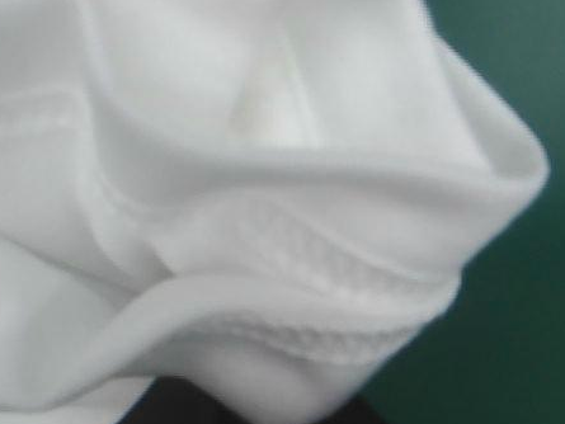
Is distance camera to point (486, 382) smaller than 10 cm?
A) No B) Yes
A) No
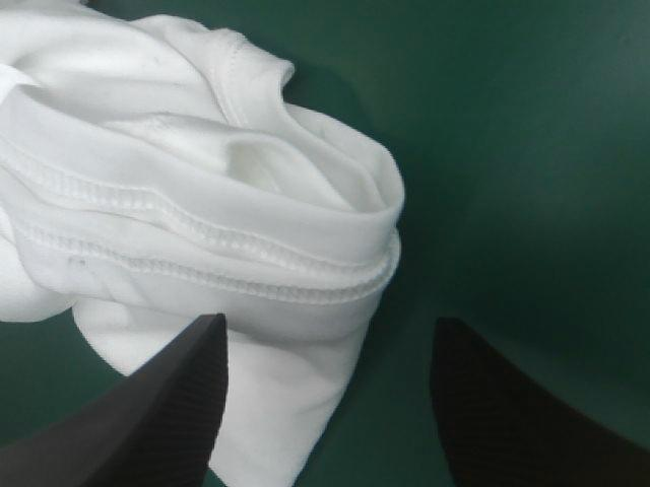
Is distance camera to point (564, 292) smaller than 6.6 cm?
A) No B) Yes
A) No
